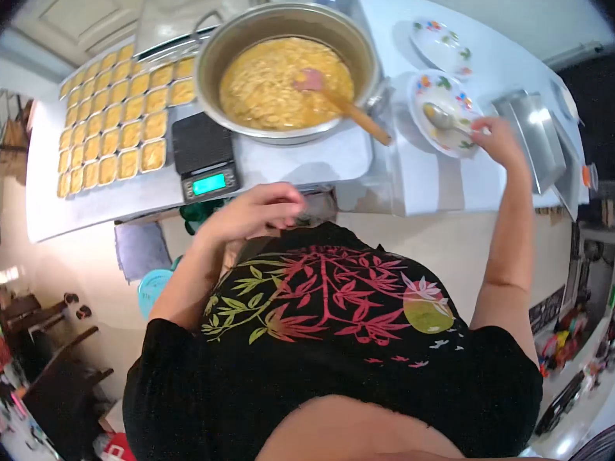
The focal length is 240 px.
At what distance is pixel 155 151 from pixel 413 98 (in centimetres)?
53.4

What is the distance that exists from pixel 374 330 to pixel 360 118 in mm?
246

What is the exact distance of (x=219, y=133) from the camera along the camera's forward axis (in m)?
0.454

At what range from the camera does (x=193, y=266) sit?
0.913ft

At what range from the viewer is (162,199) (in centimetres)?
47.0

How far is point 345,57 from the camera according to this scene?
412mm

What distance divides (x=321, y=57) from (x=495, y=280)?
52.5 cm

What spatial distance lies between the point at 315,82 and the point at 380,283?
398 mm

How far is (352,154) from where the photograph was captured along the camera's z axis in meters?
0.483

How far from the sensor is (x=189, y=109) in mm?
469

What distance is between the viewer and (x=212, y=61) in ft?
1.060

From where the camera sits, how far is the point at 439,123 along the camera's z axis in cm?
37.7

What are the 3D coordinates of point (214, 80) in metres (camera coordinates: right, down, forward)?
(-0.167, -0.274, 0.348)

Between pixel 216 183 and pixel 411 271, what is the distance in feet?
1.288

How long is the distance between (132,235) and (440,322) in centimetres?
148.2

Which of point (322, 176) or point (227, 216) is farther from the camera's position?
point (322, 176)

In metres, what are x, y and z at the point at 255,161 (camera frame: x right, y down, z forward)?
(-0.106, -0.142, 0.474)

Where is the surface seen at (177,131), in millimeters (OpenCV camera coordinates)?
(-289, -225, 448)

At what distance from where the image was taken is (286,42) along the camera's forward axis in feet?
1.306
